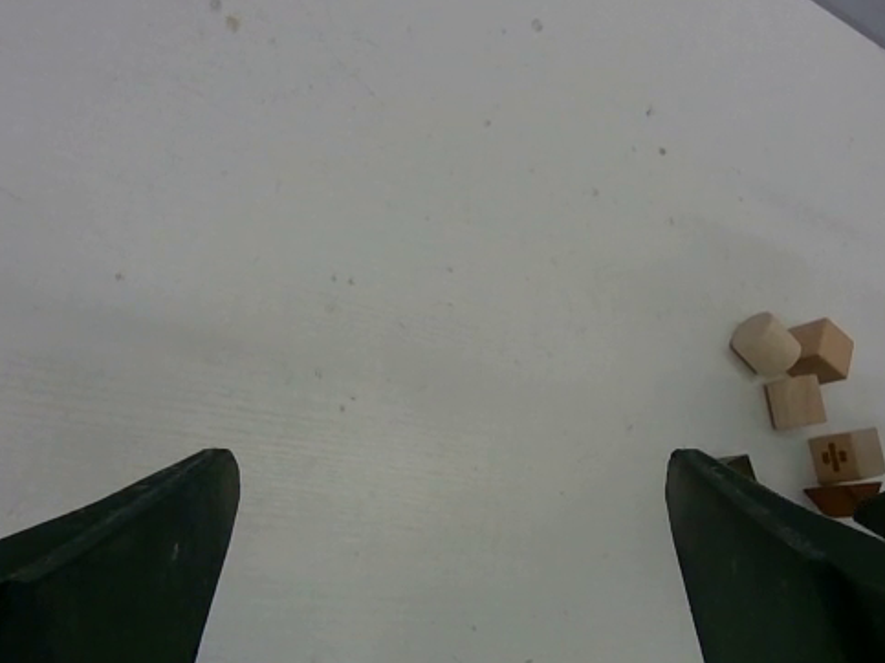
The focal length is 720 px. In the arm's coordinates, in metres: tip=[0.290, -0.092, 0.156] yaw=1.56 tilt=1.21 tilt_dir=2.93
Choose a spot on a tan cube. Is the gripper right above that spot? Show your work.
Tan cube: at (825, 356)
Going straight down, the gripper lands at: (268, 552)
Gap right in the image ≈ 0.320 m
Gap up in the image ≈ 0.127 m
Image right, in the arm's axes = (cos(yaw), sin(yaw)) = (cos(1.56), sin(1.56)) = (0.011, 1.000)
Image up, in the arm's axes = (-sin(yaw), cos(yaw)) = (-1.000, 0.011)
Move = gap right × image right + gap up × image up = 0.320 × (0.011, 1.000) + 0.127 × (-1.000, 0.011) = (-0.123, 0.321) m
New position = tip + move = (0.290, -0.092) + (-0.123, 0.321) = (0.167, 0.229) m
Length of the move = √((-0.123)² + 0.321²) = 0.344 m
Lined up (within 0.02 m)? 0.344 ≥ 0.02, so no
